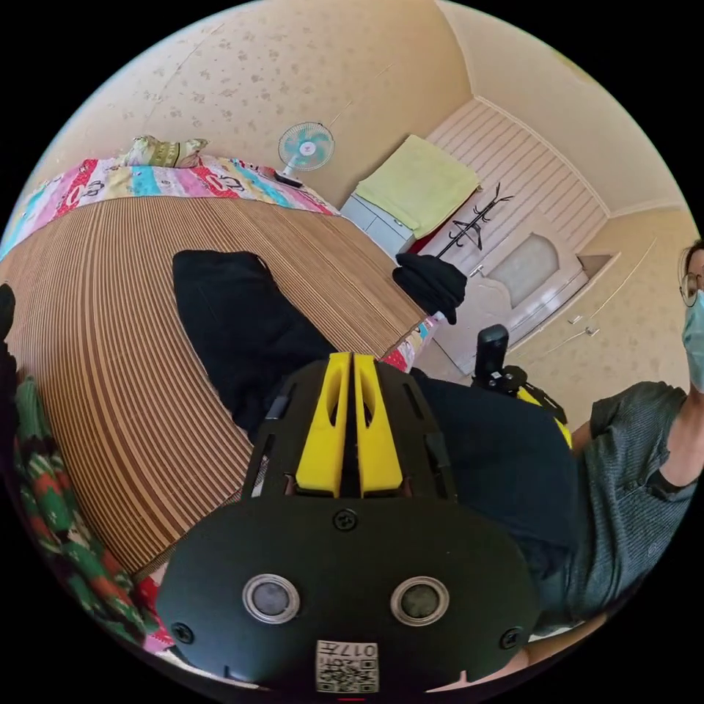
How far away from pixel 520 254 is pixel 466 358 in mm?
1546

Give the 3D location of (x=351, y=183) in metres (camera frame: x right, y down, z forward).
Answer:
(-0.043, -1.967, 1.824)

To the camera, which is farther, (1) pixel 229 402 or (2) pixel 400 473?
(1) pixel 229 402

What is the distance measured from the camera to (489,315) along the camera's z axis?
2.29 metres

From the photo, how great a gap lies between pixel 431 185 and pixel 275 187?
1.67 meters

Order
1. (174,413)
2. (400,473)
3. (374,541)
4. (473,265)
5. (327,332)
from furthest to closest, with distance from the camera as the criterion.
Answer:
(473,265) > (327,332) > (174,413) > (400,473) > (374,541)

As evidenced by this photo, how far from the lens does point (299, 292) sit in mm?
502

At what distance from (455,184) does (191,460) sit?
106.82 inches

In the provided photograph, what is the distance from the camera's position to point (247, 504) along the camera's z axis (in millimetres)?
47

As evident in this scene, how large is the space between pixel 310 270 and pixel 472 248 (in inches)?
89.05

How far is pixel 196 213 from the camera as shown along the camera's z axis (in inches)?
16.81

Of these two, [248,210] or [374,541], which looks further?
[248,210]

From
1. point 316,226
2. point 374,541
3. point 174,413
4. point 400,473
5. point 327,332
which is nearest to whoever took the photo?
point 374,541

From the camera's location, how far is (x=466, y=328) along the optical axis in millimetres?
2478

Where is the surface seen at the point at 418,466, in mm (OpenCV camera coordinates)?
(22, 38, 66)

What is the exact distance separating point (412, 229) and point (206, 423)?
2.31 metres

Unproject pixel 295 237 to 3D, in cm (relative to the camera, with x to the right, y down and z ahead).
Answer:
(-22.1, -45.0, 67.3)

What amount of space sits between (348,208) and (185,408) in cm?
256.4

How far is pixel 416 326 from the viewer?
0.83m

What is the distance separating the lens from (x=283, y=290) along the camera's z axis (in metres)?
0.47

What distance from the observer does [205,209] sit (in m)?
0.46

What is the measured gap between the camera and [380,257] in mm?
1114

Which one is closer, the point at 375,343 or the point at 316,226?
the point at 375,343
